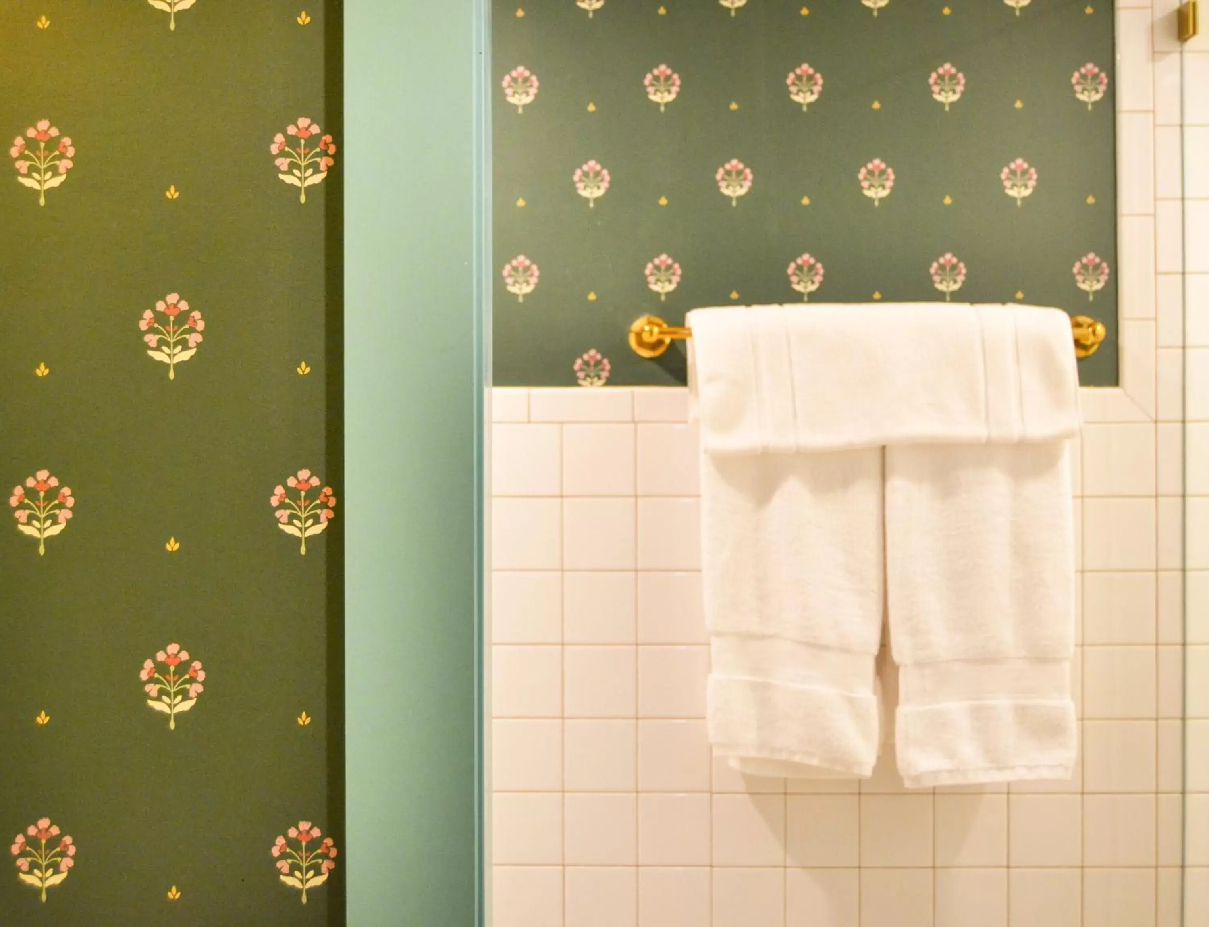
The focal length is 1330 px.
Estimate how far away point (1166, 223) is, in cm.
194.6
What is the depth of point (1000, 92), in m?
1.977
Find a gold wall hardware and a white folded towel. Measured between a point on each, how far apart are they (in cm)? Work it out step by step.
Gold wall hardware: pixel (666, 334), depth ≈ 192.2 cm
White folded towel: pixel (888, 532), depth ≈ 182.8 cm
Offset in the image plane ≈ 41.2 cm
Depth offset = 192.2 − 182.8 = 9.4 cm
Straight-line distance = √(offset in the image plane² + depth offset²) = √(41.2² + 9.4²) = 42.3 cm
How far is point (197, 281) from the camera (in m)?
1.998
